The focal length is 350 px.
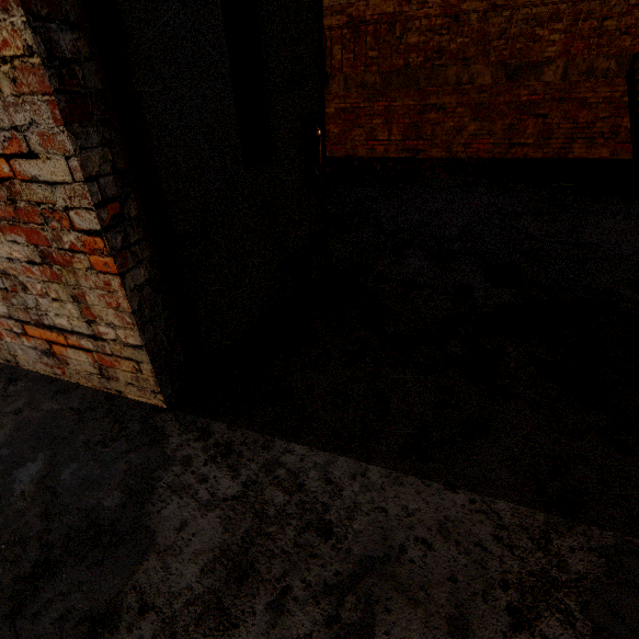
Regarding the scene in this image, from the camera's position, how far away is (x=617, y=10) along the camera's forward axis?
650 centimetres

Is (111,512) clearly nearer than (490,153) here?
Yes

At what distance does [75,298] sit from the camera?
165 cm

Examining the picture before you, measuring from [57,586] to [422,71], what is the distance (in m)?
8.38

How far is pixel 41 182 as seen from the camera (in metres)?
1.33

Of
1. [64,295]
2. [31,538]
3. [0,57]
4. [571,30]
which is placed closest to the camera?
[0,57]

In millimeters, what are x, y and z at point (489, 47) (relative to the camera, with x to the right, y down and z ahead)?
(3610, -5794, 7339)

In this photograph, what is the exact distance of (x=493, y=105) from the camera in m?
7.84

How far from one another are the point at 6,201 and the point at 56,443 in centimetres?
114

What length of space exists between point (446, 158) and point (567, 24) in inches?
122

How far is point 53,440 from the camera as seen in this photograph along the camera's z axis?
5.69 feet

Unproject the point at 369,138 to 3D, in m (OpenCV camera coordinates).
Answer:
(1.31, -4.71, 8.99)

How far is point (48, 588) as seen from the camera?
1211 mm

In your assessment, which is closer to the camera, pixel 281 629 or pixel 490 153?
pixel 281 629

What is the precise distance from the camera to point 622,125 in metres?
7.34

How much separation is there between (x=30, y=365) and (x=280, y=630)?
2.10 m

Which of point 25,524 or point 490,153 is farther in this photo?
point 490,153

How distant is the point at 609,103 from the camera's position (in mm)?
7220

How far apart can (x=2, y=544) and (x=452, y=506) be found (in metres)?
1.72

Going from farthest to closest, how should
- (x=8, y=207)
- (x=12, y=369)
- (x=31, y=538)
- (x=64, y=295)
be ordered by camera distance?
(x=12, y=369) > (x=64, y=295) > (x=8, y=207) > (x=31, y=538)

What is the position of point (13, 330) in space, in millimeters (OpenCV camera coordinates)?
(-1766, 58, 2003)

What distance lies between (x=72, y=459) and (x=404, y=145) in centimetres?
941

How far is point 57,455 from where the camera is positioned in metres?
1.66
